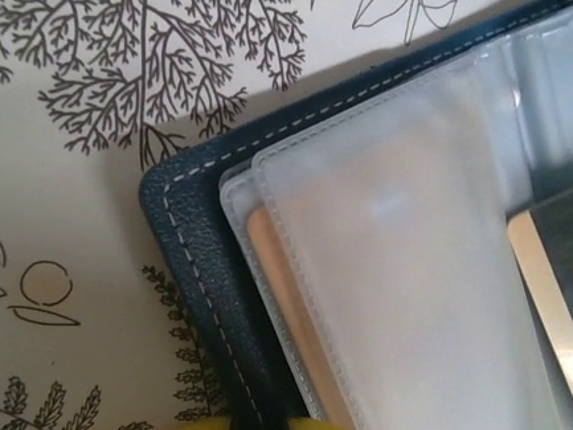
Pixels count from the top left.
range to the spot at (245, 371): 3.4 in.
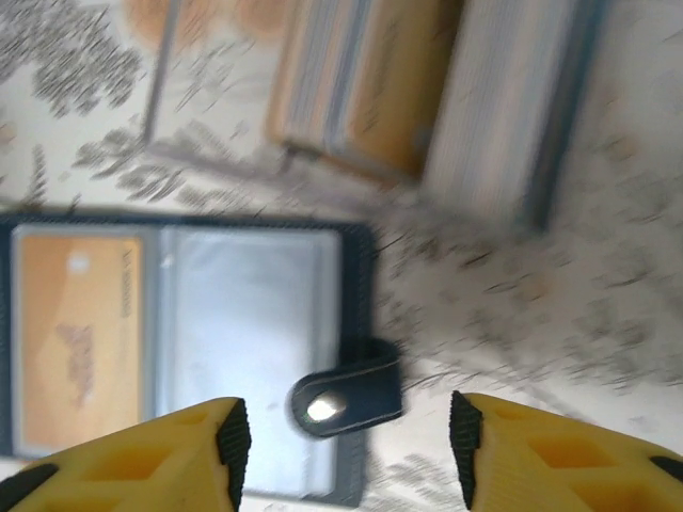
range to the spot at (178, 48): 6.4 in.
